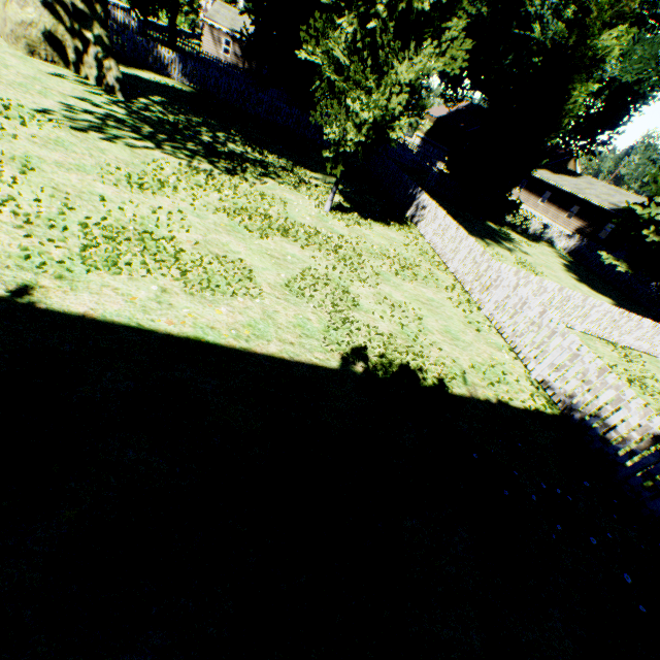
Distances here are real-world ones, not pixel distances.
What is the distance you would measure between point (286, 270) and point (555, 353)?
6.22 m

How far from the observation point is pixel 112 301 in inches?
179

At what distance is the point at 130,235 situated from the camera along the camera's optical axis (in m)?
5.87

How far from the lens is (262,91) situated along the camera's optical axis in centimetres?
2355

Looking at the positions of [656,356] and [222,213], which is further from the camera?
[656,356]

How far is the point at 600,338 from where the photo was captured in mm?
12516

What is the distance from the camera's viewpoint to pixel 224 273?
5.97 meters

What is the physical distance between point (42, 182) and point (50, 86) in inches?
282

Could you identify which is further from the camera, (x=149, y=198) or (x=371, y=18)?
(x=371, y=18)

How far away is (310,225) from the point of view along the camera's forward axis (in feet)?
32.1

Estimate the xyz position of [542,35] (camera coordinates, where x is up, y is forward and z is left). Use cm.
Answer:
(2734, 3064, -1977)

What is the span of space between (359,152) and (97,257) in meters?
8.26

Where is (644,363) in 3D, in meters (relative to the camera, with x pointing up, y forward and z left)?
(-1.25, 12.33, -11.73)

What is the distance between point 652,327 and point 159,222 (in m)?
16.6

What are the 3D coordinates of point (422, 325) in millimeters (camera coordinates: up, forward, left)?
(107, 7633, -2135)

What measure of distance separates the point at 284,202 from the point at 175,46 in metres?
25.0

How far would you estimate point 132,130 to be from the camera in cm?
1030

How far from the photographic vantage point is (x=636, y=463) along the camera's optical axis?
220 inches

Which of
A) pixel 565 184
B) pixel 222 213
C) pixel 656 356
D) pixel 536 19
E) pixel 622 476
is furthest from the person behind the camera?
pixel 565 184

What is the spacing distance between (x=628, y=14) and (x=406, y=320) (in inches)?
1087

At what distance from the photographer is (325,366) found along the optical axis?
205 inches

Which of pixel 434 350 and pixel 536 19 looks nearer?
pixel 434 350

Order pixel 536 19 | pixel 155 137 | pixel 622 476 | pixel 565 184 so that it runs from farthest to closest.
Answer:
pixel 565 184, pixel 536 19, pixel 155 137, pixel 622 476
